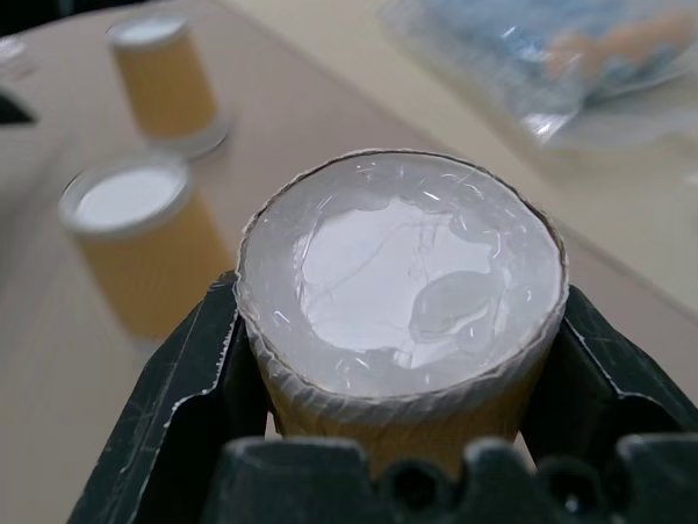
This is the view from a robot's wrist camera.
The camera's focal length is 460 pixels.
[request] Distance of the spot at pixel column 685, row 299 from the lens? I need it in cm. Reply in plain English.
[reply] In this image, the depth of the spot at pixel column 685, row 299 is roughly 24.4cm.
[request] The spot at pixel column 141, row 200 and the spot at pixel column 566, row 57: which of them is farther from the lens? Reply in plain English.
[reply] Comparing the spot at pixel column 566, row 57 and the spot at pixel column 141, row 200, the more distant object is the spot at pixel column 566, row 57.
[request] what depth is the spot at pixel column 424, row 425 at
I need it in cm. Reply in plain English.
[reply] The spot at pixel column 424, row 425 appears at a camera distance of 6.1cm.
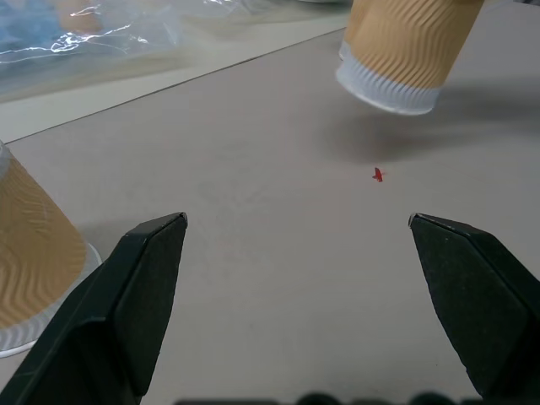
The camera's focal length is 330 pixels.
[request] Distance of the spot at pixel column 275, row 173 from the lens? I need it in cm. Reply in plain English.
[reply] In this image, the depth of the spot at pixel column 275, row 173 is roughly 25.4cm.
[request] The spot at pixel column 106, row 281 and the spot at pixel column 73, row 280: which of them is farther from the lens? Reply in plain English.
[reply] Comparing the spot at pixel column 73, row 280 and the spot at pixel column 106, row 281, the more distant object is the spot at pixel column 73, row 280.
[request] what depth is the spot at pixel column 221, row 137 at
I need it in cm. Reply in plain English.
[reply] The spot at pixel column 221, row 137 appears at a camera distance of 28.1cm.
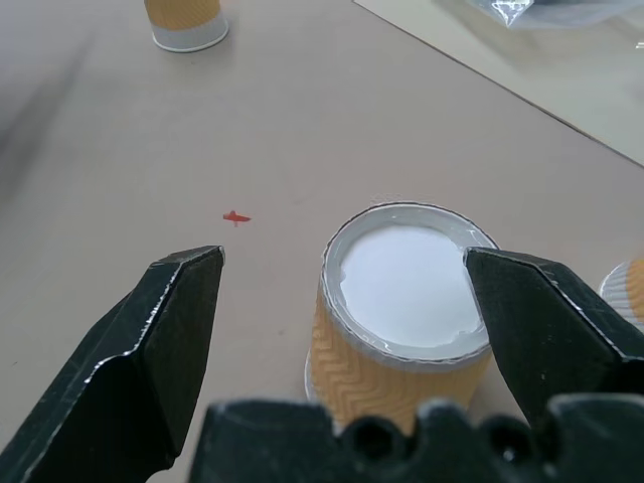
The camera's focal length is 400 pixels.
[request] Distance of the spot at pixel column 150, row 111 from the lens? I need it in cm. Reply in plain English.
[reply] In this image, the depth of the spot at pixel column 150, row 111 is roughly 31.6cm.
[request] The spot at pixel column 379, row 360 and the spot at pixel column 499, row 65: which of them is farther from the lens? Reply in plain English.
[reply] Comparing the spot at pixel column 499, row 65 and the spot at pixel column 379, row 360, the more distant object is the spot at pixel column 499, row 65.
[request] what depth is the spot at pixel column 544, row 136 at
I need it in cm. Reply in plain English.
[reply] The spot at pixel column 544, row 136 appears at a camera distance of 27.3cm.
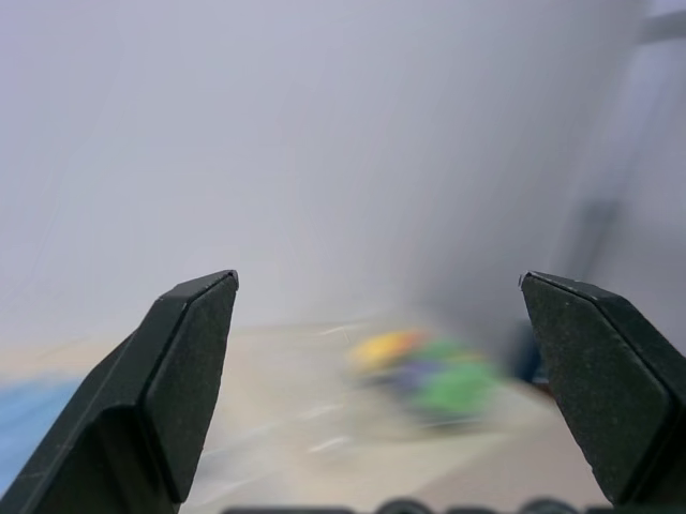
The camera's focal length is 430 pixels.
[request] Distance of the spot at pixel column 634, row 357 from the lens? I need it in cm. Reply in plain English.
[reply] In this image, the depth of the spot at pixel column 634, row 357 is roughly 6.6cm.
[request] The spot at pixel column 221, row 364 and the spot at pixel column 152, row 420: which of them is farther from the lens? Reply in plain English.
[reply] Comparing the spot at pixel column 152, row 420 and the spot at pixel column 221, row 364, the more distant object is the spot at pixel column 221, row 364.
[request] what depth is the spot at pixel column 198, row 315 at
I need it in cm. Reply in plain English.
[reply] The spot at pixel column 198, row 315 appears at a camera distance of 7.7cm.
